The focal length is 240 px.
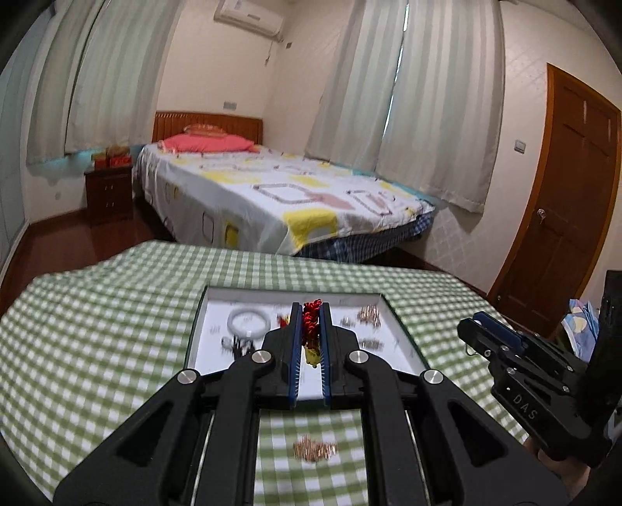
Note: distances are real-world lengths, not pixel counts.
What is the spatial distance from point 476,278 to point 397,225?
93.9 centimetres

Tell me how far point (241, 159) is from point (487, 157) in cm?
174.0

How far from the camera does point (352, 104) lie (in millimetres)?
1760

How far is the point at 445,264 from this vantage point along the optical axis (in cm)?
166.7

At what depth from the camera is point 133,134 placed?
1534 millimetres

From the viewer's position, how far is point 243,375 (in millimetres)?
67

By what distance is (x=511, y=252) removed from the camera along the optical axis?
1275 mm

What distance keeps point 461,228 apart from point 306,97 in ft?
6.465

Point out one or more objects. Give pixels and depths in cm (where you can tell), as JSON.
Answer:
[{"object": "green checked table", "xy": [97, 331]}, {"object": "bed", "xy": [272, 195], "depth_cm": 79.1}]

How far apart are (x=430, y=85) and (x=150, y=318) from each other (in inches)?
79.80

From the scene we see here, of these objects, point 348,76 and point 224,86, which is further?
point 224,86

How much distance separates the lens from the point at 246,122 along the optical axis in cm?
246.7

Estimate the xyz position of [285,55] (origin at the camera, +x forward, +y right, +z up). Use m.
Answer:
(2.184, -0.302, 2.382)

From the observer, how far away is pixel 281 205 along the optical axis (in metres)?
0.708

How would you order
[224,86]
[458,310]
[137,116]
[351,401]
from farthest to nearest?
1. [224,86]
2. [137,116]
3. [458,310]
4. [351,401]

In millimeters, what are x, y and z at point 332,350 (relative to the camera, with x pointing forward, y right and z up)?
(85, 8, -37)

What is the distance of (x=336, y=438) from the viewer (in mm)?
213

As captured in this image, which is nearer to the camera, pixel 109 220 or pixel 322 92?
pixel 109 220
